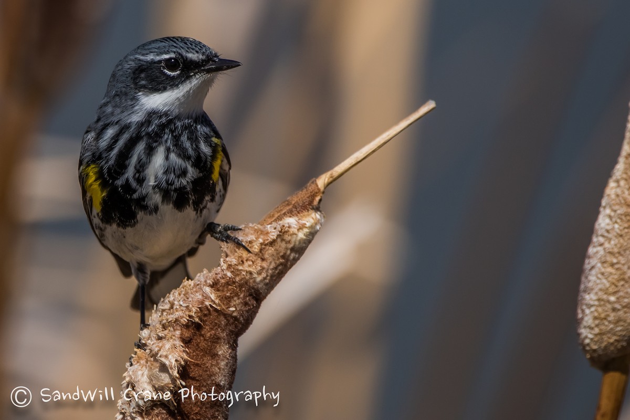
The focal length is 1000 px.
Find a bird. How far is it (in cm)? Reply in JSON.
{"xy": [156, 163], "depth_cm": 30.5}
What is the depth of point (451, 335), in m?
0.318
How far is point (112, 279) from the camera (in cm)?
36.3
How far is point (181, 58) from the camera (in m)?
0.319
